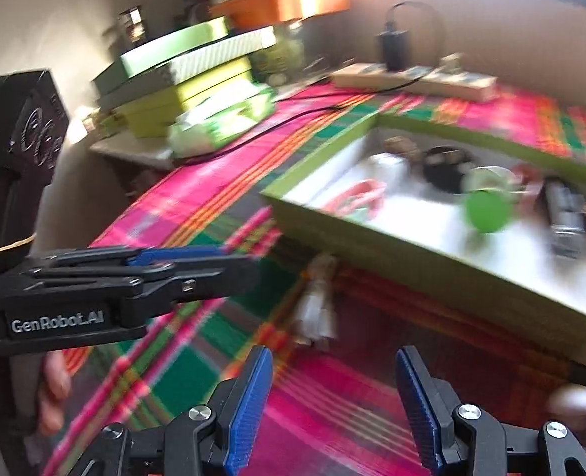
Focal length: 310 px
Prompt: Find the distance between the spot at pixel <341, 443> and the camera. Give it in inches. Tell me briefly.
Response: The spot at pixel <341, 443> has a depth from the camera of 4.4in.

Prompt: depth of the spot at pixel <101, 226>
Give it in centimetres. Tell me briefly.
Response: Looking through the camera, the spot at pixel <101, 226> is about 99.3cm away.

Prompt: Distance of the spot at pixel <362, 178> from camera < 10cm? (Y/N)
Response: N

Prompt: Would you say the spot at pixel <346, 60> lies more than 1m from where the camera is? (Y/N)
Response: N

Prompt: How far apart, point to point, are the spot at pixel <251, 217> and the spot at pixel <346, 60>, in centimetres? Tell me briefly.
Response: The 3D distance between the spot at pixel <251, 217> and the spot at pixel <346, 60> comes to 57.0cm.

